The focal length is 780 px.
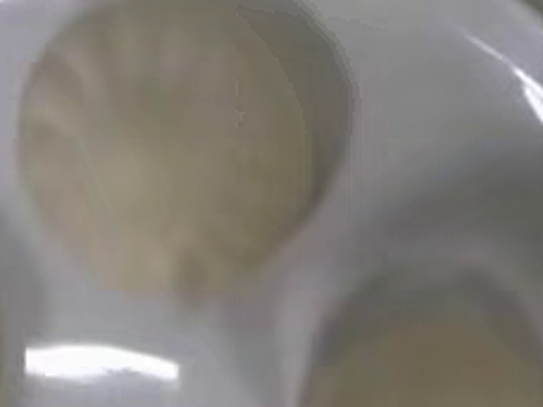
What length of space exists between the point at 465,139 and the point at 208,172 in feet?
0.244

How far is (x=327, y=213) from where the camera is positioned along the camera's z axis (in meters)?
0.233

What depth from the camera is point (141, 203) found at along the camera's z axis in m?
0.217

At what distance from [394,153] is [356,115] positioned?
16 mm

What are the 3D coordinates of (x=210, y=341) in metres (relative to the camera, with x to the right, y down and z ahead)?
(-0.018, 0.041, 0.236)

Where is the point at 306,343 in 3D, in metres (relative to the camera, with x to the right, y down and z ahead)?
(0.011, 0.042, 0.234)

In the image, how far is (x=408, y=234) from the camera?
231mm

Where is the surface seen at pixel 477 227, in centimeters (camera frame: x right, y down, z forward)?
(6.2, 0.7, 22.8)

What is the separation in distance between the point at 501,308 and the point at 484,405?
3.0 centimetres

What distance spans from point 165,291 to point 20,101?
6.4 cm

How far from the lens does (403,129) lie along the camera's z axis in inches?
8.99

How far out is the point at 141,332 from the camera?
238 millimetres

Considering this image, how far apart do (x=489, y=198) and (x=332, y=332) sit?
0.062 metres

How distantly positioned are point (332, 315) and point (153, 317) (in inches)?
2.08

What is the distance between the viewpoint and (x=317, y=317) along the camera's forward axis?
234 millimetres

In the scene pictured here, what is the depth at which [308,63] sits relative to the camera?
229mm

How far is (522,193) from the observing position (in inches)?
8.77

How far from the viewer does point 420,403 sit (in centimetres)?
22.1
